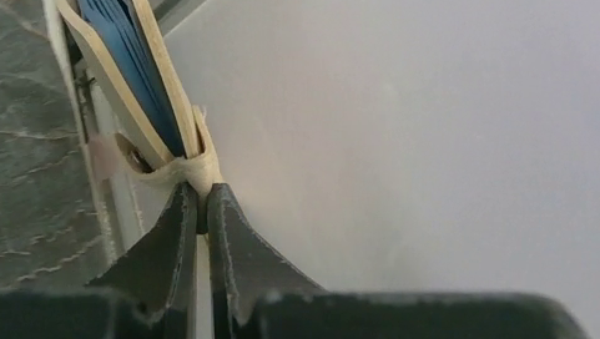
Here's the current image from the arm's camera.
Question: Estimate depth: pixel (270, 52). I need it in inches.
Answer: 7.8 inches.

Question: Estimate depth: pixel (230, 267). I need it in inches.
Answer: 3.4 inches.

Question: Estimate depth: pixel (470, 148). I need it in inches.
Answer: 6.0 inches.

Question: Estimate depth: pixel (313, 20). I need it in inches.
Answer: 7.3 inches.

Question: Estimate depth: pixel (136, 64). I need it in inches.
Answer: 5.0 inches.

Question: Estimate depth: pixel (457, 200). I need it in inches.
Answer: 6.1 inches.

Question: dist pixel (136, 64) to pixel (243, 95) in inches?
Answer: 3.2 inches.

